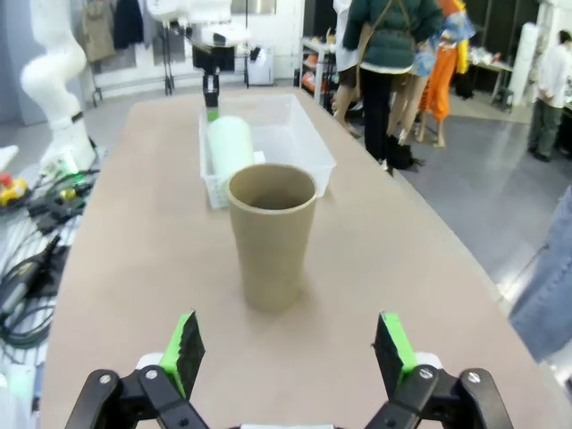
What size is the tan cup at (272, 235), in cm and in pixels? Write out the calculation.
Actual size ≈ 16.8 cm
Edge pixels: (272, 164), (272, 310)
Size in the image = 310 − 164 = 146 px
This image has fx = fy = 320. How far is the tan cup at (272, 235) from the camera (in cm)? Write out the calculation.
Depth = focal length × actual size ÷ size in the image = 320 × 16.8 ÷ 146 = 36.8 cm
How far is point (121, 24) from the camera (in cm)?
289.5
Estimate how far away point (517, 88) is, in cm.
445.1
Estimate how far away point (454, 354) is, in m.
0.332
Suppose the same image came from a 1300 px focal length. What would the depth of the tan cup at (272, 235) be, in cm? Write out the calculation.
Depth = focal length × actual size ÷ size in the image = 1300 × 16.8 ÷ 146 = 149.6 cm
